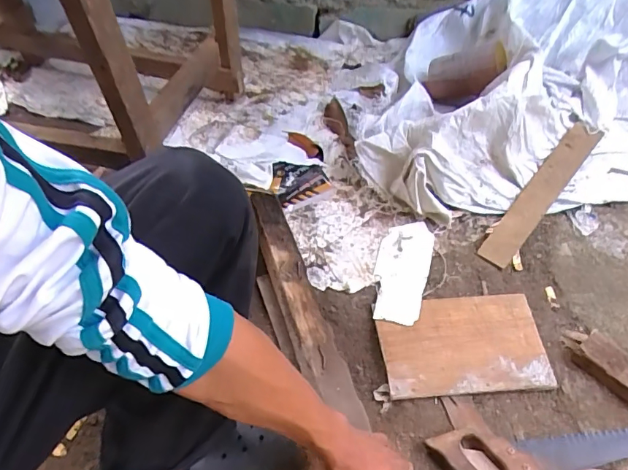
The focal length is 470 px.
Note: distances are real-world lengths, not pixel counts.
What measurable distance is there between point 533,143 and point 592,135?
0.571 ft

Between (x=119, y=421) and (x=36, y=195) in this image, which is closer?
(x=36, y=195)

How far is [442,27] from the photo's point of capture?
1357 millimetres

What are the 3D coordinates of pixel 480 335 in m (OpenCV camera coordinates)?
(0.279, 0.169, 0.796)

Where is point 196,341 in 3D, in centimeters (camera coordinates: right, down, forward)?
(-8.4, 7.6, 34.1)

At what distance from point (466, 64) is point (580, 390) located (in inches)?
30.30

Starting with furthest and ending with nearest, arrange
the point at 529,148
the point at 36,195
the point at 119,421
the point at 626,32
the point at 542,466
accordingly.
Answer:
the point at 626,32 → the point at 529,148 → the point at 542,466 → the point at 119,421 → the point at 36,195

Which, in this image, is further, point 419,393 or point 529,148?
point 529,148

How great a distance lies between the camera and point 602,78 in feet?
3.74

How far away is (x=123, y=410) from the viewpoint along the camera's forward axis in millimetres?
486

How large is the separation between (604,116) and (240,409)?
1.10 meters

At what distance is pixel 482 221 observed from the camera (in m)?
0.97

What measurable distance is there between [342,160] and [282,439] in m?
0.65

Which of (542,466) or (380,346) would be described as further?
(380,346)

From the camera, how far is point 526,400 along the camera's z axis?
73.6 centimetres

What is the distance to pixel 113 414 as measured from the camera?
0.49 meters

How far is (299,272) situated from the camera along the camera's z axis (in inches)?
33.25

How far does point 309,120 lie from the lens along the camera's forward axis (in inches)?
46.80

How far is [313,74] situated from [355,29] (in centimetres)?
19.5

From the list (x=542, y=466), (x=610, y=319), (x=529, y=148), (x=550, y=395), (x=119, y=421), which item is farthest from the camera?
(x=529, y=148)

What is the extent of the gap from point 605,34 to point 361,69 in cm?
59.6

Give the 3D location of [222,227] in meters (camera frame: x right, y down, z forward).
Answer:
(-0.073, -0.006, 0.378)

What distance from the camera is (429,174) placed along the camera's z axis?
945 millimetres
